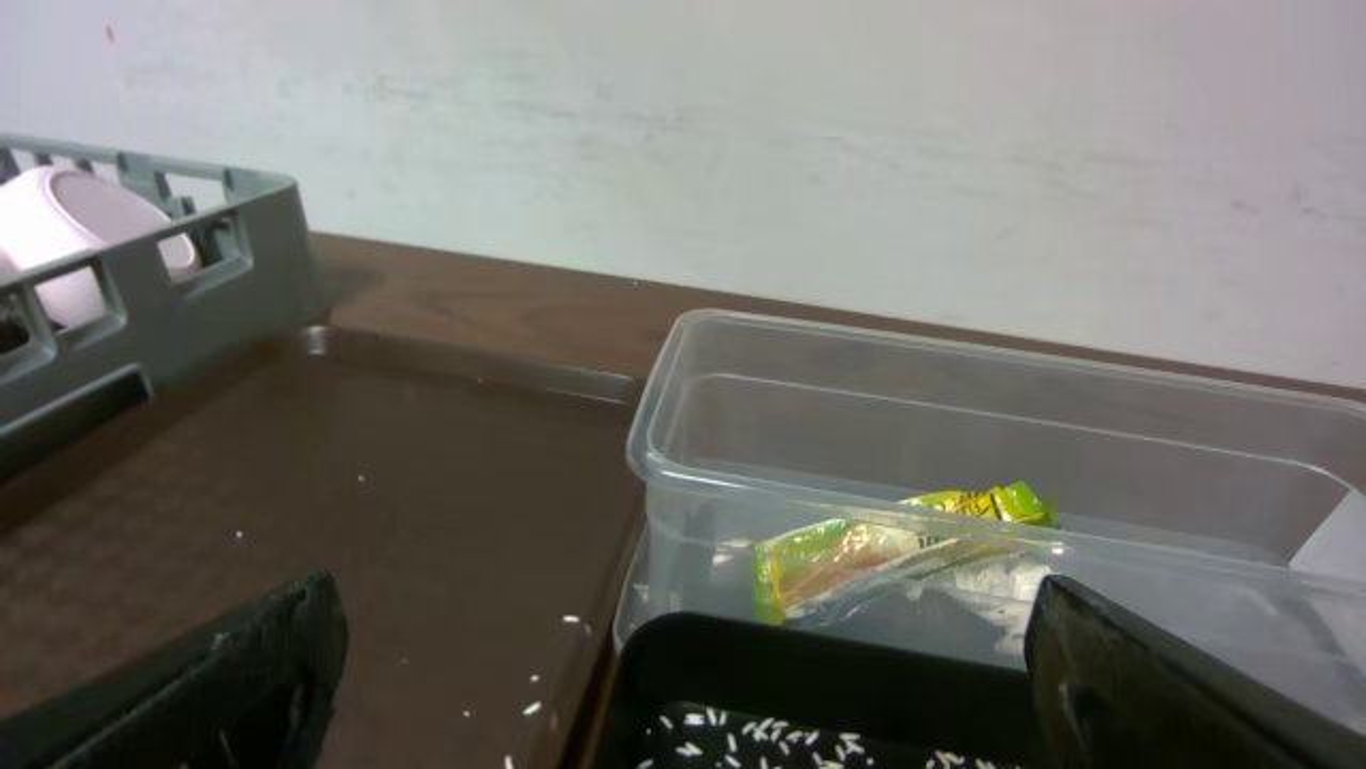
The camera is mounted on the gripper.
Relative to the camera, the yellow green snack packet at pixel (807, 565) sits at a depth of 9 inches.
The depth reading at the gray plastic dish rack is 18 inches.
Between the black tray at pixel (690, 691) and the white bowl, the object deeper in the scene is the white bowl.
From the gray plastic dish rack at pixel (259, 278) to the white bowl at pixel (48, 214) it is 4 inches.
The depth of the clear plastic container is 13 inches.
